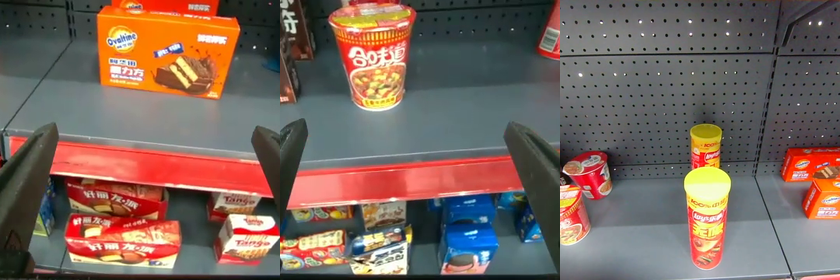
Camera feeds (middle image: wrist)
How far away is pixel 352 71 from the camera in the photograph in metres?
0.277

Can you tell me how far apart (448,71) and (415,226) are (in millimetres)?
404

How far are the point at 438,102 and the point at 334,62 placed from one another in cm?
19.0

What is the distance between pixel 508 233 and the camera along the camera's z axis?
2.121 ft

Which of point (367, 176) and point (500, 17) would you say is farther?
point (500, 17)

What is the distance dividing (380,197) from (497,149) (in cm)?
13.1

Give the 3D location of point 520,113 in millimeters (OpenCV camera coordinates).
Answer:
(120, -31, 328)

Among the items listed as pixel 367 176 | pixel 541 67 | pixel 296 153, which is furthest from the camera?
pixel 541 67

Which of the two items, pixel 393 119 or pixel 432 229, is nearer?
pixel 393 119

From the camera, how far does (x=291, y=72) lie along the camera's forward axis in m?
0.299

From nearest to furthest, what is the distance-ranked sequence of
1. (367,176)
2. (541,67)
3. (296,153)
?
1. (296,153)
2. (367,176)
3. (541,67)

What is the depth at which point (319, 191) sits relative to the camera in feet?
0.804

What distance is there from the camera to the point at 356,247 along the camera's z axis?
1.431ft

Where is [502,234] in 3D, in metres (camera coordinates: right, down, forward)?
(0.196, 0.227, 0.643)

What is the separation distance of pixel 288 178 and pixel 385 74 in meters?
0.206

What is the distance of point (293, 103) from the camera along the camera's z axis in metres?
0.315

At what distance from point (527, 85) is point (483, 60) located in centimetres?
8.7

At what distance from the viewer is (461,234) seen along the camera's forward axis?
0.504m

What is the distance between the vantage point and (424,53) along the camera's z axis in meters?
0.439

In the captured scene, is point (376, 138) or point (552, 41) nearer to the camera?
point (376, 138)

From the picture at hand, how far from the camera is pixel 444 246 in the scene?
51.5cm

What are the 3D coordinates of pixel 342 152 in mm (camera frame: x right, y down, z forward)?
(-80, 12, 257)

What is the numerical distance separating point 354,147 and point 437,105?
124 mm
